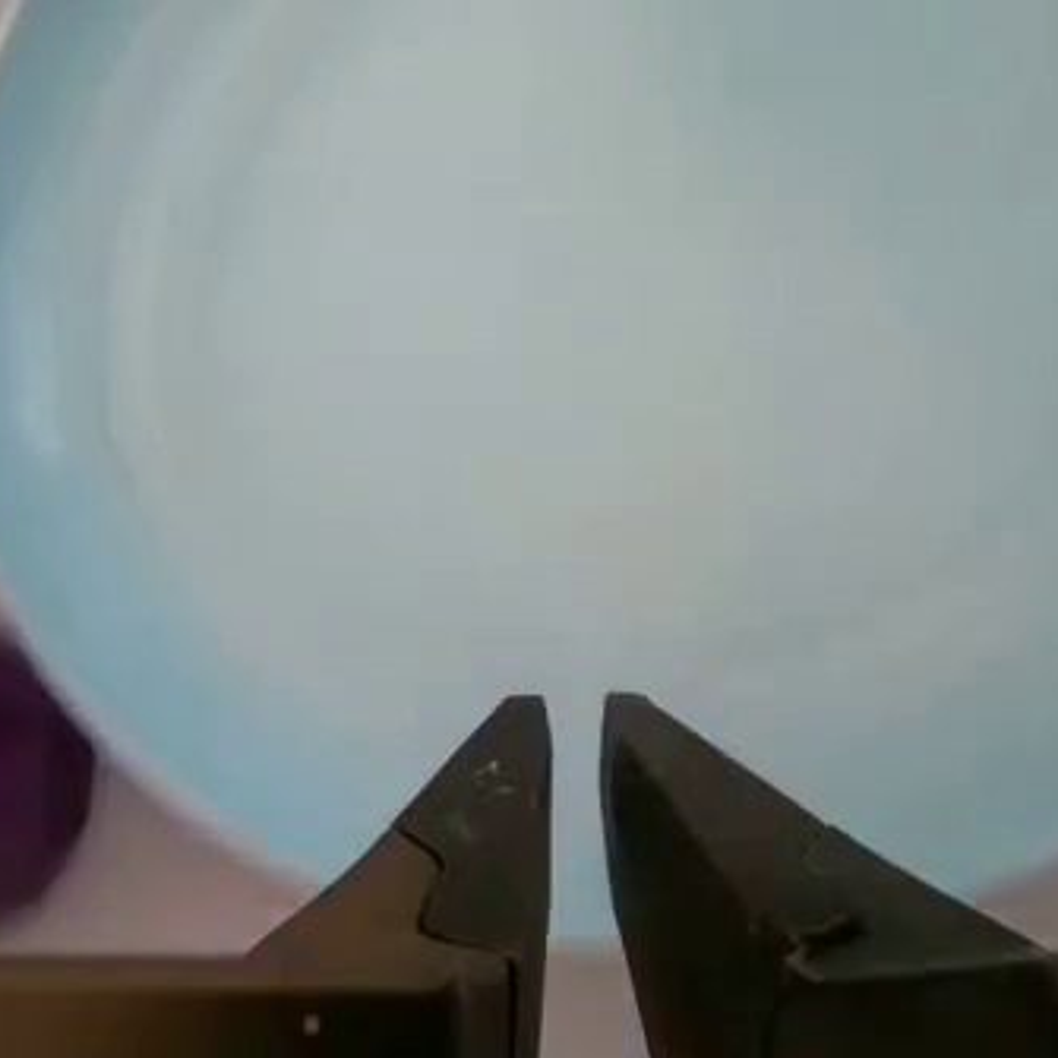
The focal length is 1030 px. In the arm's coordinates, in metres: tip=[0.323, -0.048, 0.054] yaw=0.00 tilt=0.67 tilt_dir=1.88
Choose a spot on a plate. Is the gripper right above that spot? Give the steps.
Plate: at (825, 367)
Going straight down, the gripper lands at: (623, 793)
Error right in the picture ≈ 0.036 m
Error up in the picture ≈ 0.068 m
Picture right, in the arm's axes = (cos(yaw), sin(yaw)) = (cos(0.00), sin(0.00)) = (1.000, 0.000)
Picture up, in the arm's axes = (-sin(yaw), cos(yaw)) = (0.000, 1.000)
Move = error right × picture right + error up × picture up = 0.036 × (1.000, 0.000) + 0.068 × (0.000, 1.000) = (0.036, 0.068) m
Target = tip + move = (0.323, -0.048) + (0.036, 0.068) = (0.359, 0.020) m
Distance to move = √(0.036² + 0.068²) = 0.077 m
Lined up (within 0.02 m)? 0.077 ≥ 0.02, so no
